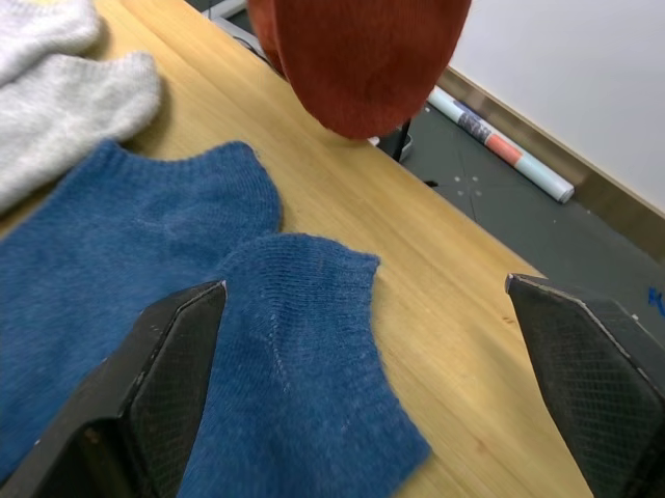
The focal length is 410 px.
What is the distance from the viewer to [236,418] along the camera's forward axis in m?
0.127

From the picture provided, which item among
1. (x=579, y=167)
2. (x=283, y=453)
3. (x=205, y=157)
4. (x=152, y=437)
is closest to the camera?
(x=152, y=437)

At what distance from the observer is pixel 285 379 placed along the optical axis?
0.431 feet

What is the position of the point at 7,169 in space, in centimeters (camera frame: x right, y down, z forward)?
(-15.0, -3.5, 18.5)

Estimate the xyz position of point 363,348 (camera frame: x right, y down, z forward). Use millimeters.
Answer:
(10, 36, 141)

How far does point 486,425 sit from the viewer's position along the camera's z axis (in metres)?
0.137

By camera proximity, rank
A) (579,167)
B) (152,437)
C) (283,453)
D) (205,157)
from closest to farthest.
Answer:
1. (152,437)
2. (283,453)
3. (205,157)
4. (579,167)

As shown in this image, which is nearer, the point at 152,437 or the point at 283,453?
the point at 152,437

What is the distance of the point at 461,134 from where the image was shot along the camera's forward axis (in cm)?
109.4

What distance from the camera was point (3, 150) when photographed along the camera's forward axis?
0.633 ft

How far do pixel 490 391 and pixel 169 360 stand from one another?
117 millimetres

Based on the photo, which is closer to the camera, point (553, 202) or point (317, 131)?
point (317, 131)

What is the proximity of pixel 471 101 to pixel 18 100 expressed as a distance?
3.474 feet

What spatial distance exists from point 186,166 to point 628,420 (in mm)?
176

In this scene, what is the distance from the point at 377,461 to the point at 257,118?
6.71 inches

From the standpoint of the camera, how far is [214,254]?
158 millimetres

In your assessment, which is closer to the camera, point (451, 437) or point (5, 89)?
point (451, 437)

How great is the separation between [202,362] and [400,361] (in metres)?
0.083

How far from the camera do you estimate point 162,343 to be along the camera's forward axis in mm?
68

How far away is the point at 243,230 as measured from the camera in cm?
16.4

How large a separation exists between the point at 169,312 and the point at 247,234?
88 millimetres

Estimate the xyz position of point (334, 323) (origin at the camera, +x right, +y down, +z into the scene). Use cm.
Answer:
(0.0, 2.8, 14.4)

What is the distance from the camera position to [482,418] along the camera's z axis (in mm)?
139
